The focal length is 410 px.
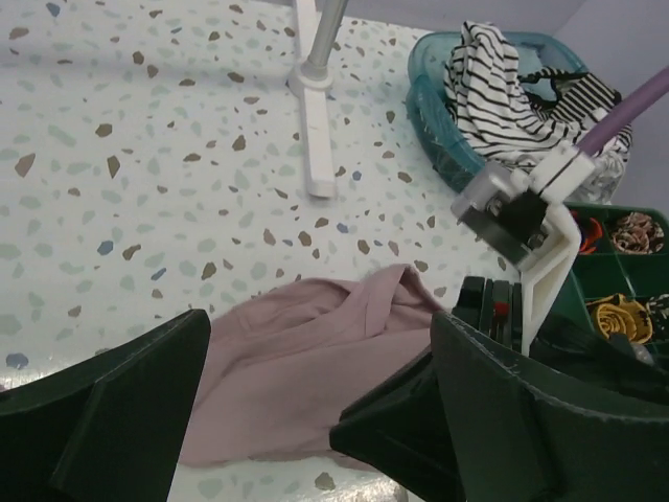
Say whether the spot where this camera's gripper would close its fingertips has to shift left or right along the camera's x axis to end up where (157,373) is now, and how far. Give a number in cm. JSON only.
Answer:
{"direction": "left", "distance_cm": 4.0}

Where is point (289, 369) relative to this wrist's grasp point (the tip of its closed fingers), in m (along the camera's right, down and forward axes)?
(-0.040, 0.082, 0.227)

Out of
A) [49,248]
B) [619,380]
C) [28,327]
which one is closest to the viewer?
[619,380]

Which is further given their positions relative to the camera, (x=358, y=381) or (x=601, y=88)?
(x=601, y=88)

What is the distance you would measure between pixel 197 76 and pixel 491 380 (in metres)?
0.514

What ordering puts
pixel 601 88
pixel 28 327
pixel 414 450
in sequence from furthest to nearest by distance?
pixel 601 88 > pixel 28 327 > pixel 414 450

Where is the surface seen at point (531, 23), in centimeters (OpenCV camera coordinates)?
(37.5, -45.4, 79.3)

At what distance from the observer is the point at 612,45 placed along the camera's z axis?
0.730 meters

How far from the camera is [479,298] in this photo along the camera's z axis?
193mm

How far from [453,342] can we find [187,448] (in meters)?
0.282

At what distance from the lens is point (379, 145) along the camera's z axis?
0.553m

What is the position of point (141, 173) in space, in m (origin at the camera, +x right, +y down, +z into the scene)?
(-0.207, -0.084, 0.420)

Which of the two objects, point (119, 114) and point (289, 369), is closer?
point (289, 369)

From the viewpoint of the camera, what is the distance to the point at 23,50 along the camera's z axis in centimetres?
42.7

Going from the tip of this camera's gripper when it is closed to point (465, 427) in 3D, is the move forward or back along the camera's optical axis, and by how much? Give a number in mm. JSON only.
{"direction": "back", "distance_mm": 37}

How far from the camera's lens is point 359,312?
0.407 metres

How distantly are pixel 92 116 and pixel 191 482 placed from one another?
14.66 inches

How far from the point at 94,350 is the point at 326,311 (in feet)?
0.675

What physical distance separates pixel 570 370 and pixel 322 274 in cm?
30.2

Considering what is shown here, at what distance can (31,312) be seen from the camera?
33.8cm

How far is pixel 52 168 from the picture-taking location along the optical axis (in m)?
0.390

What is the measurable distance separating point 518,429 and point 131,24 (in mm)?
591

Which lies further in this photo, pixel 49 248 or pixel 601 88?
pixel 601 88

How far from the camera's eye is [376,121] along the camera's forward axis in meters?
0.569

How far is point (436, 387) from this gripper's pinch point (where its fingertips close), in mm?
69

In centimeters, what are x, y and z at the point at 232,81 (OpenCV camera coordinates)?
(-13.6, -21.8, 50.9)

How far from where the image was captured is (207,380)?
0.338 m
